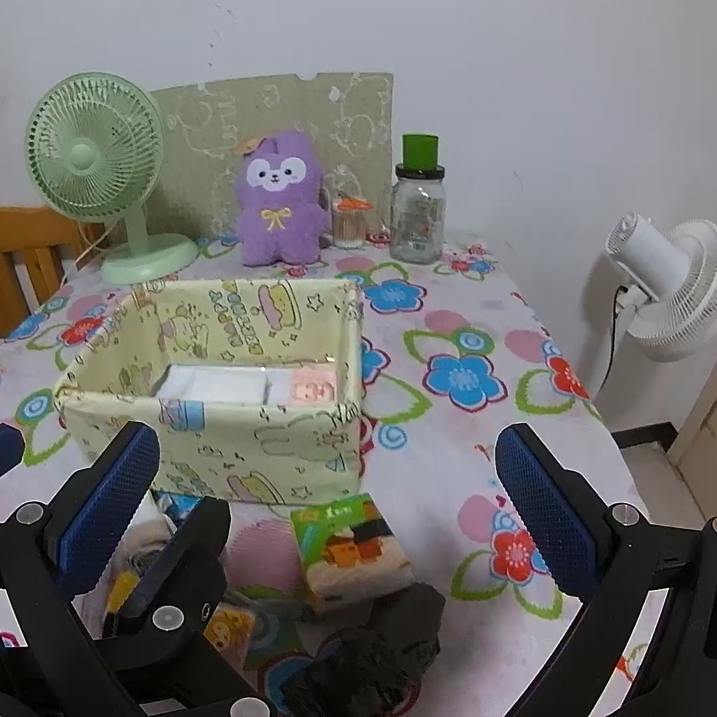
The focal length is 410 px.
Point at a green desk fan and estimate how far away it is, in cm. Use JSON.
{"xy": [96, 136], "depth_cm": 42.6}
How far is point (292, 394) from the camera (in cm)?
32.9
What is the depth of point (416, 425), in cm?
31.8
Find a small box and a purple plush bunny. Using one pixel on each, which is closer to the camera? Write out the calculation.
Small box: at (353, 560), depth ≈ 18.3 cm
Purple plush bunny: at (283, 219), depth ≈ 57.4 cm
Comparison: 18.3 < 57.4
Closer to the camera: small box
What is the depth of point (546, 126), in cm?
60.0
